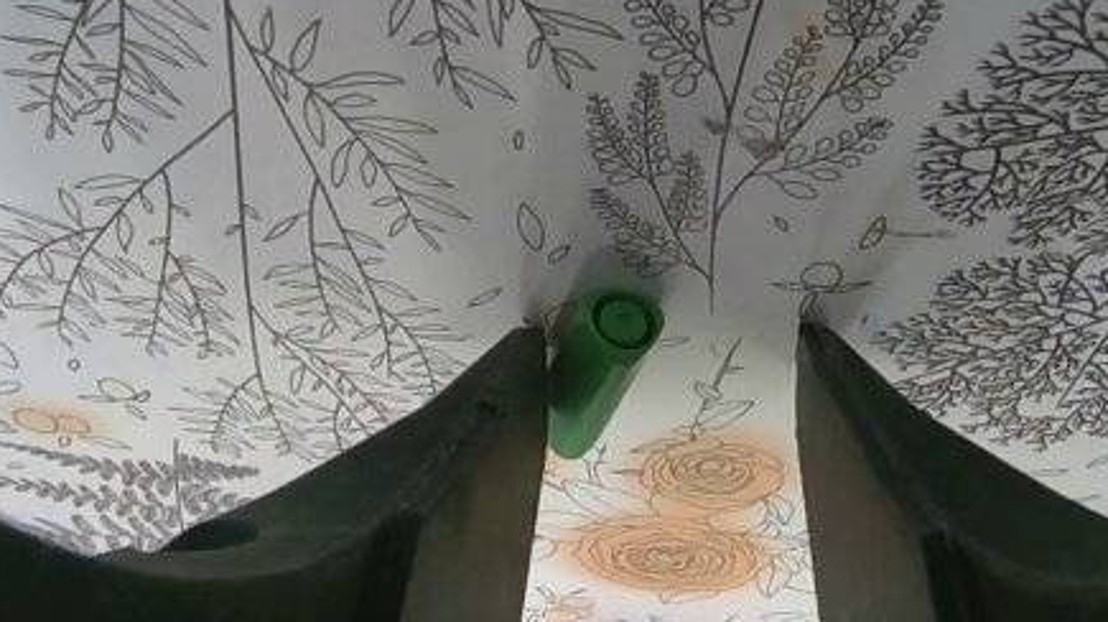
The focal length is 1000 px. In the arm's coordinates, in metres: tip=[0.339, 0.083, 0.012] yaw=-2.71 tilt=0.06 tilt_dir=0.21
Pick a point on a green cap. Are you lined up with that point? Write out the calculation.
Green cap: pixel (612, 330)
Where the gripper would land: (675, 342)
Gap right in the image: about -0.008 m
Gap up in the image: about 0.009 m
Image right, in the arm's axes = (cos(yaw), sin(yaw)) = (cos(-2.71), sin(-2.71)) = (-0.908, -0.418)
Image up, in the arm's axes = (-sin(yaw), cos(yaw)) = (0.418, -0.908)
Move = gap right * image right + gap up * image up = -0.008 * (-0.908, -0.418) + 0.009 * (0.418, -0.908) = (0.011, -0.005) m
New position = tip + move = (0.339, 0.083) + (0.011, -0.005) = (0.350, 0.078) m
Length of the move = sqrt(0.011^2 + (-0.005)^2) = 0.012 m
Lined up (within 0.02 m)? 0.012 < 0.02, so yes
